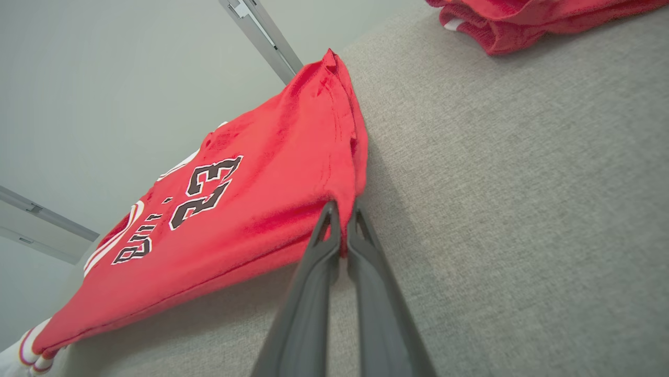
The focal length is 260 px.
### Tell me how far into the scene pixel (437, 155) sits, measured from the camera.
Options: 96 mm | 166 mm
166 mm

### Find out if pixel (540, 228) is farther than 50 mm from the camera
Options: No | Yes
Yes

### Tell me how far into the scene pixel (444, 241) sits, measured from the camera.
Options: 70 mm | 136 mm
136 mm

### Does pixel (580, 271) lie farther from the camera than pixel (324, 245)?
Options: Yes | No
Yes

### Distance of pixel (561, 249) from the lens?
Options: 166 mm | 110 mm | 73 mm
110 mm

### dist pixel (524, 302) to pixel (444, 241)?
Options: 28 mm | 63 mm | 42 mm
42 mm

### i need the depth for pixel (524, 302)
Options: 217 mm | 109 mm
109 mm

